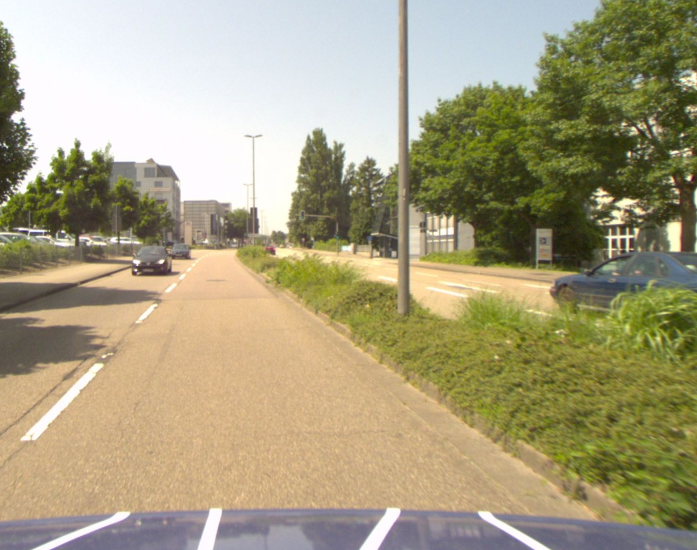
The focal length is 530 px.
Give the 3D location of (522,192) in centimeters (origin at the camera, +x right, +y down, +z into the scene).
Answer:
(998, -521, 3610)

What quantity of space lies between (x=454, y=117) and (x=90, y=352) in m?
47.6

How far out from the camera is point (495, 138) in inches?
1382

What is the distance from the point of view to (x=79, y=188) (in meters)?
29.3

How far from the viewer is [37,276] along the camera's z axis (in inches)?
775

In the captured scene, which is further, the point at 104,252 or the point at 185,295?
the point at 104,252

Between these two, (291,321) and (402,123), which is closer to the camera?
(402,123)

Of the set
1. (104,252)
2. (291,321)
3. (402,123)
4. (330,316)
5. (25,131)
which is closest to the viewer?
(402,123)

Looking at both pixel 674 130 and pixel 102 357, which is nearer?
pixel 102 357

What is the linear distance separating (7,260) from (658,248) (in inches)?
1654

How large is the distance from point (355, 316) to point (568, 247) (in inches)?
1353

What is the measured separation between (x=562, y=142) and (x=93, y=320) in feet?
75.5

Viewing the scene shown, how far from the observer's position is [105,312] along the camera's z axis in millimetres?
11700

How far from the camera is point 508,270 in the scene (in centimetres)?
3208

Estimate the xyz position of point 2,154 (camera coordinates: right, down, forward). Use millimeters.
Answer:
(-9331, -3250, 12223)

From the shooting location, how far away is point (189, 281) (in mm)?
20736

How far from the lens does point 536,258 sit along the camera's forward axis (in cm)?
4020

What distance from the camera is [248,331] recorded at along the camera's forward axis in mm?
9312

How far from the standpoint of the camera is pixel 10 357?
23.0ft

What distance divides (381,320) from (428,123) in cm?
4500

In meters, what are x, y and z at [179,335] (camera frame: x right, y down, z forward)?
(-3.11, 1.12, 9.11)

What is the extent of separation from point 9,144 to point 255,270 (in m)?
14.9

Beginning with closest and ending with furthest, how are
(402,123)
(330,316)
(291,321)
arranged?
(402,123)
(330,316)
(291,321)
